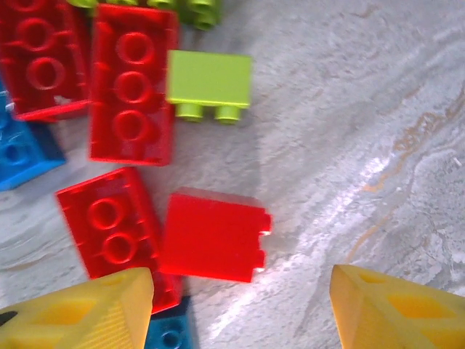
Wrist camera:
Question: Suppose a haze effect is added that grows stronger toward the bottom of the picture; which of the blue lego at [171, 327] or the red lego at [213, 230] looks hazier? Return JSON.
Answer: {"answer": "the blue lego"}

Question: If a level laser beam moves downward across the image from its top, which of the blue lego at [171, 327] or the red lego at [213, 230] does it cross first? Return JSON.
Answer: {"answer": "the red lego"}

